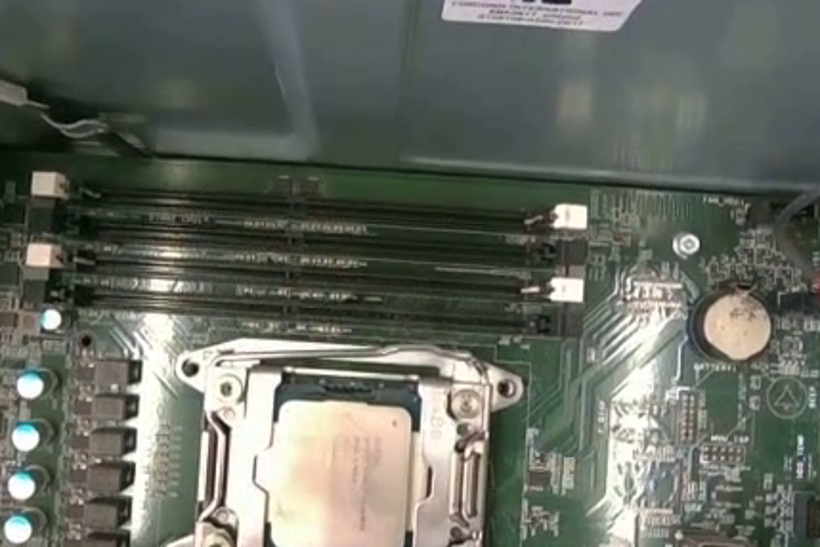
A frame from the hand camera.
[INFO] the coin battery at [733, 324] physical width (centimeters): 2.3
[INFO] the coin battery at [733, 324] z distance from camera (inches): 8.7
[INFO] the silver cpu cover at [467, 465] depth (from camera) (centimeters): 21.8
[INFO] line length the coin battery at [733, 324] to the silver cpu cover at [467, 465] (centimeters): 8.8
